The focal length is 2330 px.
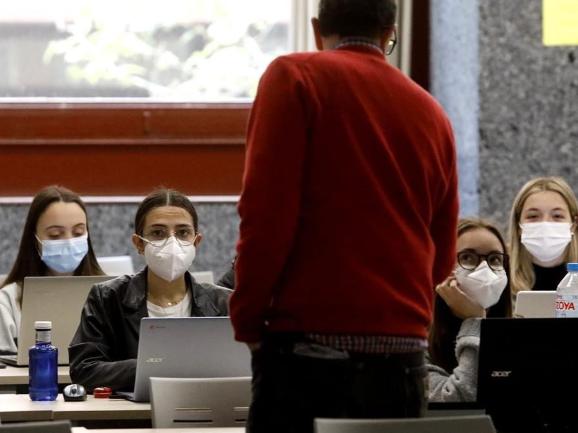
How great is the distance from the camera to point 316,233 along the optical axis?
464 centimetres

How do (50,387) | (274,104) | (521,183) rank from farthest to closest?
(521,183)
(50,387)
(274,104)

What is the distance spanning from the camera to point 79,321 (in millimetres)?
8194

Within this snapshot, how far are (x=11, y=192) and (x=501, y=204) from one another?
108 inches

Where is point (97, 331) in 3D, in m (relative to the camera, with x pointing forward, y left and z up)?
(7.59, 0.62, -0.37)

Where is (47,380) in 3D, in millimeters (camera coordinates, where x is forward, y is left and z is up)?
(6838, 709, -480)

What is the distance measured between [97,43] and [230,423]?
22.5 feet

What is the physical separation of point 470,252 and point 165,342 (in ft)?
3.91

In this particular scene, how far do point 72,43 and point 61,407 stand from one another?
662cm

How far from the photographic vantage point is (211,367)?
6.64 meters

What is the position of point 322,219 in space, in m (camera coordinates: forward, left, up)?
(4.64, -0.07, -0.01)

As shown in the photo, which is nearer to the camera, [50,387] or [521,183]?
[50,387]

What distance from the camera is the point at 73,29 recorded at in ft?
42.7

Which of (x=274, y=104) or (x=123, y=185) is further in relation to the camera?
(x=123, y=185)

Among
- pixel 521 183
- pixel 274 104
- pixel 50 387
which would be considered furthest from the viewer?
pixel 521 183

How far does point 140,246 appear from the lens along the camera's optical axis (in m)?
8.03

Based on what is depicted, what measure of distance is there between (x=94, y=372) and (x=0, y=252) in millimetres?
5547

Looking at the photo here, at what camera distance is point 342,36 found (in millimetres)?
4946

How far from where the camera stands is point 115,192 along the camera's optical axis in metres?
13.0

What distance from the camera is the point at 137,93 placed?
13.1 metres

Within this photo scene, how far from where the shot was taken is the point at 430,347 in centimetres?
725

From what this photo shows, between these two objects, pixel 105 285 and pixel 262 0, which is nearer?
pixel 105 285

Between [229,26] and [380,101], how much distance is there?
8.45 metres
